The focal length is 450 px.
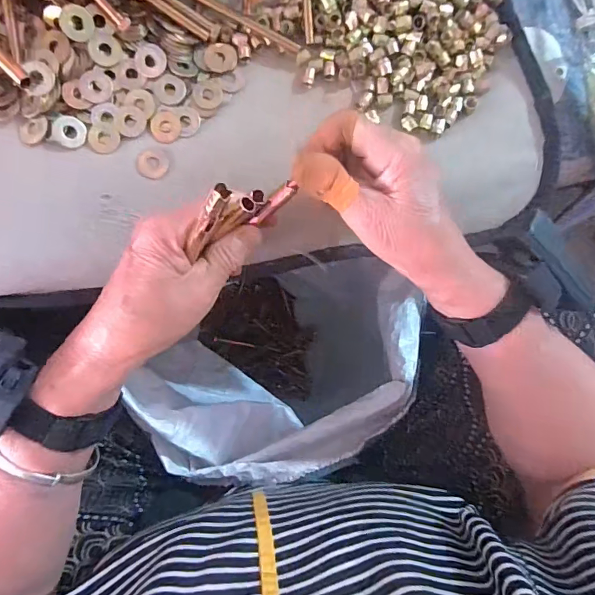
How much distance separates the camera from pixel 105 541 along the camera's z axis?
0.353m

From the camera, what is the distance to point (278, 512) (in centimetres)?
30.4

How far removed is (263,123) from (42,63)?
15.1 cm

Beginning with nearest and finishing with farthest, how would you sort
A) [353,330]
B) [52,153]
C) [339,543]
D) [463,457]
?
[339,543]
[52,153]
[463,457]
[353,330]

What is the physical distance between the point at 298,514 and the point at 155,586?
3.83 inches

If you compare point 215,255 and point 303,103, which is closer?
point 215,255

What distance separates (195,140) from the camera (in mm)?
323

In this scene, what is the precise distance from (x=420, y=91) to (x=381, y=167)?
0.126m

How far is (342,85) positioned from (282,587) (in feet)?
1.111

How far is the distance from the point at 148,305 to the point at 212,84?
0.181 m

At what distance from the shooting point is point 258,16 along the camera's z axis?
0.328 metres

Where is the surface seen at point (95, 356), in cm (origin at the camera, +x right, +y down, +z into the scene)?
(-11.2, 3.2, 24.8)

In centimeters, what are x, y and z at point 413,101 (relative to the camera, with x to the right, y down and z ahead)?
(8.7, -14.7, 33.5)

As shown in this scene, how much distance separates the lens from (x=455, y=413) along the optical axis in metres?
0.391

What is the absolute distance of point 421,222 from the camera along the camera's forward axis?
249 mm

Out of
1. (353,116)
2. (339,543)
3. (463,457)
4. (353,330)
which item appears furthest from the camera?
(353,330)

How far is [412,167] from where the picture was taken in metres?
0.248

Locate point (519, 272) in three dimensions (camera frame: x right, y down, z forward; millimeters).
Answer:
(137, -16, 276)

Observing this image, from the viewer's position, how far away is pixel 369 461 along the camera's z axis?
1.389ft

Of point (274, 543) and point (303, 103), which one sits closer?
point (274, 543)

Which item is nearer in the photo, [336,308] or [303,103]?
[303,103]

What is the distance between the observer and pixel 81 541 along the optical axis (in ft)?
1.122

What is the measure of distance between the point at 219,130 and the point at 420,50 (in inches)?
6.29
